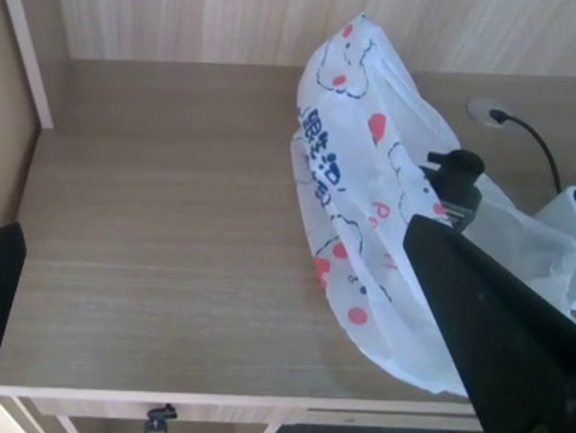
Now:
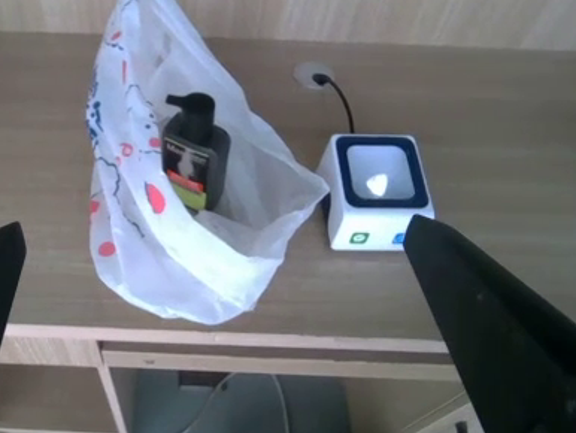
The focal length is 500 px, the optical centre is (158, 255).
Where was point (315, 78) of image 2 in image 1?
[493, 114]
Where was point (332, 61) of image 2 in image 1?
[504, 96]
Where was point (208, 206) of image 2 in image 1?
hidden
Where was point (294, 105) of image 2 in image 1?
[478, 144]
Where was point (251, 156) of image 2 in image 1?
hidden
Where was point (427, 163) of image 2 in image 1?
out of view
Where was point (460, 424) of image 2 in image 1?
out of view
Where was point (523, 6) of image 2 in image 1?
out of view
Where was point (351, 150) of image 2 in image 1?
out of view
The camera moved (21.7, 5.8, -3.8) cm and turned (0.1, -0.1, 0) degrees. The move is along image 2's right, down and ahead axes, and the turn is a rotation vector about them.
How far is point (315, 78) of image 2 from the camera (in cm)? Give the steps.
Same point in image 1: (493, 114)
Lens distortion: too large to triangulate
Depth by eye ≈ 65.9 cm
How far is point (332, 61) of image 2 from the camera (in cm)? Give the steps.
Same point in image 1: (504, 96)
Lens distortion: too large to triangulate
Depth by eye ≈ 68.3 cm
